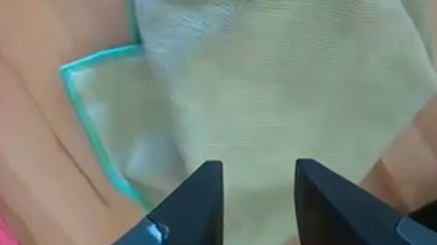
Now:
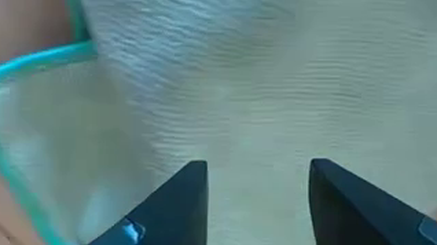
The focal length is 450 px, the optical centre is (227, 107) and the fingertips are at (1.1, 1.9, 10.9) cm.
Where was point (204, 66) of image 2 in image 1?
[206, 61]
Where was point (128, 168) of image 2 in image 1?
[160, 127]
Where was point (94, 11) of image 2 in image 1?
[143, 25]
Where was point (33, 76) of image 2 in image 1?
[106, 63]
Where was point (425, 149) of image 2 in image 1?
[351, 121]
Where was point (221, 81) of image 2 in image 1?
[213, 68]
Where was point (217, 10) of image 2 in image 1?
[210, 27]
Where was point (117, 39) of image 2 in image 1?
[155, 42]
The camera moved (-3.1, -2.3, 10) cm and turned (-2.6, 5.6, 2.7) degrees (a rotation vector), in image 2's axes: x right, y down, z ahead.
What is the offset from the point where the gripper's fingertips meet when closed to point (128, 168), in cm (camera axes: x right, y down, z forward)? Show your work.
In image 1: (160, 127)
Lens distortion: small
Corrected for the turn = (160, 127) rotated by (2.6, -5.6, -2.7) degrees = (115, 111)
Shift in y = 111 − 168 = -57 px
Pixels from centre = 111 − 107 = 4 px
Depth = (focal length × move down − pixels from centre × move ahead) / shift = (450 × (-2.3) − 4 × 10) / (-57) = (-1035 − 40) / (-57) = -1075 / (-57) = 18.9 cm
Right of the camera = (x − centre x) × depth / focal length = (128 − 227) × 18.9 / 450 = -4.2 cm
Down from the camera = (y − centre y) × depth / focal length = (168 − 107) × 18.9 / 450 = 2.6 cm
Offset = (right, down, depth) − fingertips = (-4.2, 2.6, 18.9) − (1.1, 1.9, 10.9) = (-5.3, 0.7, 8.0) cm
Between the fingers? no
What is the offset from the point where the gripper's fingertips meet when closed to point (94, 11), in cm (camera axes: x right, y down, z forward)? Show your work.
In image 1: (143, 25)
Lens distortion: small
Corrected for the turn = (143, 25) rotated by (2.6, -5.6, -2.7) degrees = (91, 7)
Shift in y = 7 − 11 = -4 px, too small to triangulate
Depth ≈ 13.3 cm
Right of the camera = (x − centre x) × depth / focal length = (94 − 227) × 13.3 / 450 = -3.9 cm
Down from the camera = (y − centre y) × depth / focal length = (11 − 107) × 13.3 / 450 = -2.8 cm
Offset = (right, down, depth) − fingertips = (-3.9, -2.8, 13.3) − (1.1, 1.9, 10.9) = (-5.0, -4.7, 2.4) cm
Between the fingers? no
